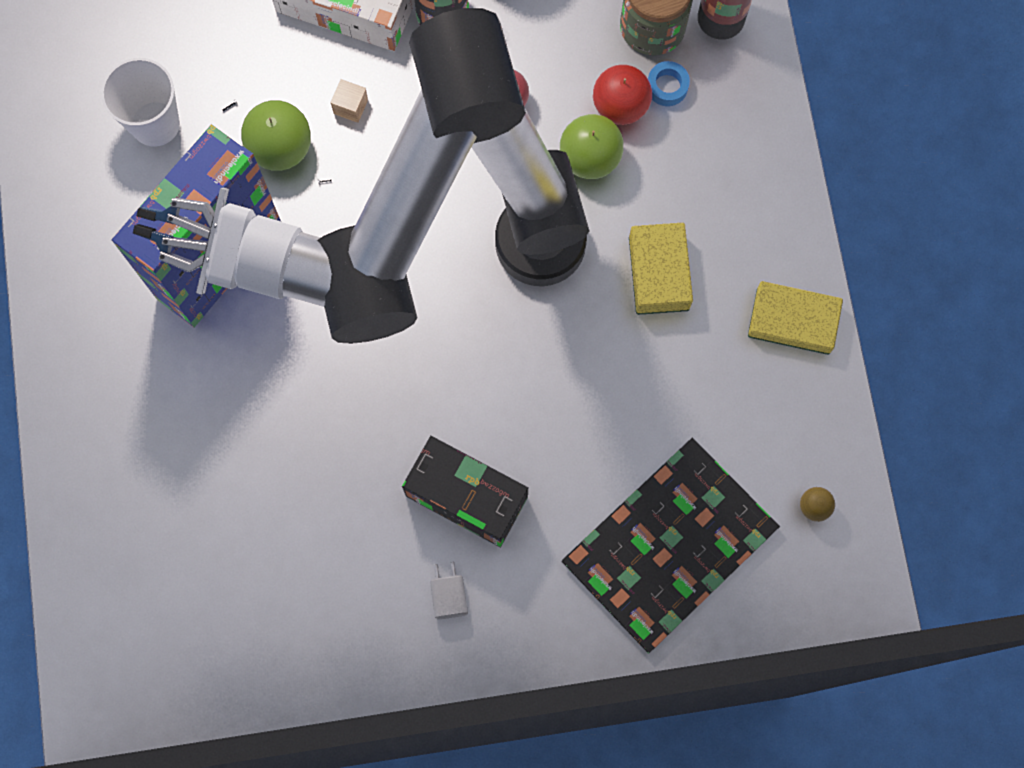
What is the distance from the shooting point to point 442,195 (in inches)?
54.99

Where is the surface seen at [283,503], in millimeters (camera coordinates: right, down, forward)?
(-263, 138, 1778)

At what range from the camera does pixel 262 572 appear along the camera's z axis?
5.770 feet

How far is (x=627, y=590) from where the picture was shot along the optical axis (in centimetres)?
174.1

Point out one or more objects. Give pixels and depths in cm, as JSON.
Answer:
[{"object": "ball", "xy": [817, 504], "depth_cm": 173.9}, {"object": "sponge", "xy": [795, 317], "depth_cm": 180.4}]

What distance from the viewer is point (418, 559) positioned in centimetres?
176.3

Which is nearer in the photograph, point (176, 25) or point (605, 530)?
point (605, 530)

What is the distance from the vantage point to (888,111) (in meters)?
2.914

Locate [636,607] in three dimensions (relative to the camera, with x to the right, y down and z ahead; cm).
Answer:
(14.0, 25.2, 173.6)

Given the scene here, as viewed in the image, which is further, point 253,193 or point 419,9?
point 419,9

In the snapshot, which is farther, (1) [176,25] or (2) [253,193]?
(1) [176,25]

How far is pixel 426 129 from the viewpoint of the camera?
135.3 cm

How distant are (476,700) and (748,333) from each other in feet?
2.402

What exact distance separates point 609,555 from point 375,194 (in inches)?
21.94

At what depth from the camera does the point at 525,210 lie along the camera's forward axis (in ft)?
5.380

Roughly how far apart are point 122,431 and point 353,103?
0.477 metres

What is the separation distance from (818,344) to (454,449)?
44.4 cm

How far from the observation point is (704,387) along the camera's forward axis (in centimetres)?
181.1
